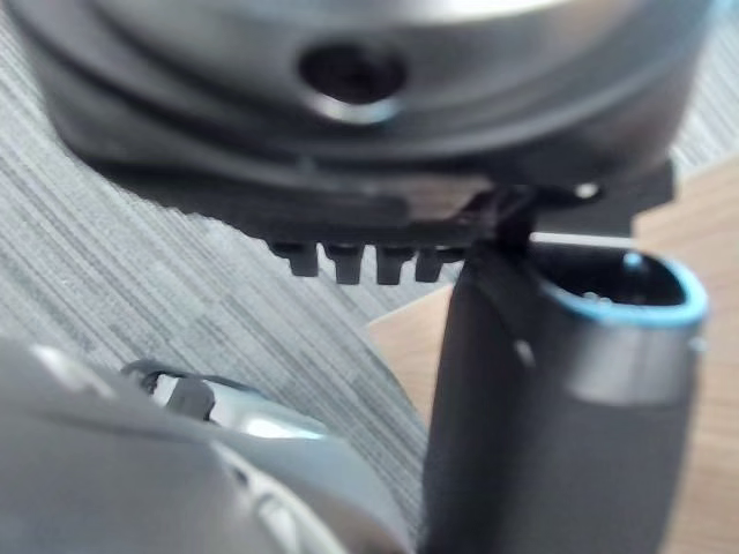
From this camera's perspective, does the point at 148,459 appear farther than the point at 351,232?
Yes

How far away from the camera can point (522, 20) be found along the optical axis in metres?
0.039

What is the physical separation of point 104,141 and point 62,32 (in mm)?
13

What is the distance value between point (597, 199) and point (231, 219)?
0.063 meters

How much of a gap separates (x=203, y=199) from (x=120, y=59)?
2.1 centimetres

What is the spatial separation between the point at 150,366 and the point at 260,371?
133mm

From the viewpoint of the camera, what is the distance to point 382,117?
4.5cm

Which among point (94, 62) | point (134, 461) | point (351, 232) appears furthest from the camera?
point (134, 461)

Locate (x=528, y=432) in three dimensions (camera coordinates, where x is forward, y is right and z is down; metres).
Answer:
(0.047, 0.020, 0.018)

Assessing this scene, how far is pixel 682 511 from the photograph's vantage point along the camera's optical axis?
232mm

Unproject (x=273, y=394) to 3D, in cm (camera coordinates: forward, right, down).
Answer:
(49.8, -15.9, 13.8)

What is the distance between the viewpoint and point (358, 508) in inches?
6.77

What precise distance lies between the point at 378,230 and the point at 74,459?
0.283 feet

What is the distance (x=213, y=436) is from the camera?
0.435ft

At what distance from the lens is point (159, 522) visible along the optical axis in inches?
3.14

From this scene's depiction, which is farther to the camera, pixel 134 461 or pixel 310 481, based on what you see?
pixel 310 481

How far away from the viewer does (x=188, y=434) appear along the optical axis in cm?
12.5

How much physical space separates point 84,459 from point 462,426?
0.088 m

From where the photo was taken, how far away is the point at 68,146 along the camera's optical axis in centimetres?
4.8

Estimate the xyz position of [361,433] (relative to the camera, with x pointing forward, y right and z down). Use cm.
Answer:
(53.7, -3.3, 21.0)

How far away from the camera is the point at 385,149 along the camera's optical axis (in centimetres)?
4.8

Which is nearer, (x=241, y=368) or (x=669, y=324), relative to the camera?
(x=669, y=324)

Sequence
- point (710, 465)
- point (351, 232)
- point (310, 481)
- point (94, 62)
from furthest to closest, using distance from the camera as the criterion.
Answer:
point (710, 465), point (310, 481), point (351, 232), point (94, 62)
